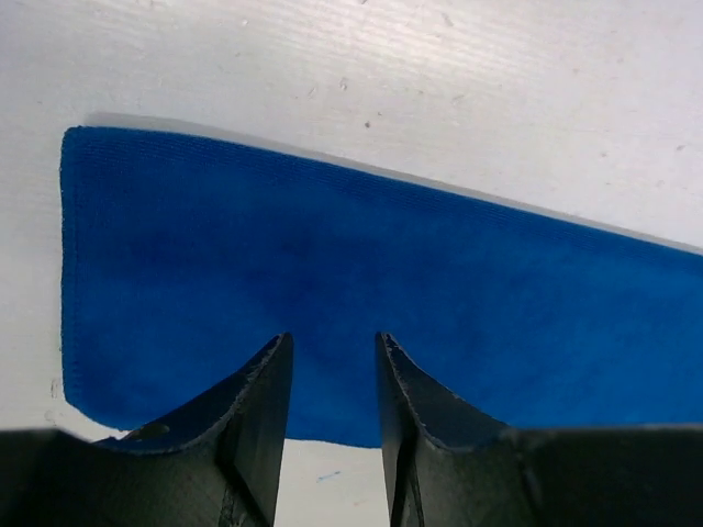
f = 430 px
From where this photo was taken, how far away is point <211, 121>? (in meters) 0.161 meters.
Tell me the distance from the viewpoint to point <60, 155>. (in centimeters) 15.2 centimeters.
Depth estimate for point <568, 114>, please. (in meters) 0.191 meters.
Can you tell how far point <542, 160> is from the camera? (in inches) 7.8 inches.
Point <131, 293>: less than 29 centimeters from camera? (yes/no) Yes.
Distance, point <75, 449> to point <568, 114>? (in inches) 8.4 inches.
